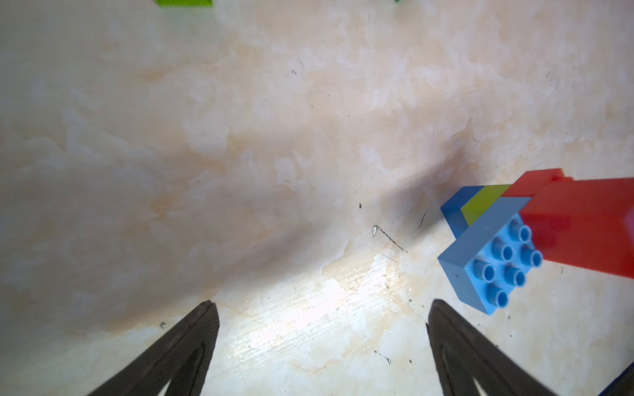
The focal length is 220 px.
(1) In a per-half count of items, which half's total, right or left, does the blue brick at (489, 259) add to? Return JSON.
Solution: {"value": "right"}
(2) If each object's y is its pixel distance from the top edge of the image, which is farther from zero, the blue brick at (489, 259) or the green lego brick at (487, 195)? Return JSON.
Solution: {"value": "the blue brick"}
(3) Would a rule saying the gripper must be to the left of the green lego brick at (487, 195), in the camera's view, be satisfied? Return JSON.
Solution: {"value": "yes"}
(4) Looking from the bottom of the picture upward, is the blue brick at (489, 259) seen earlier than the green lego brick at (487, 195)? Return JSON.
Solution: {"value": "yes"}
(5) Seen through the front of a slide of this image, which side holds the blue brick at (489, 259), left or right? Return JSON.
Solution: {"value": "right"}
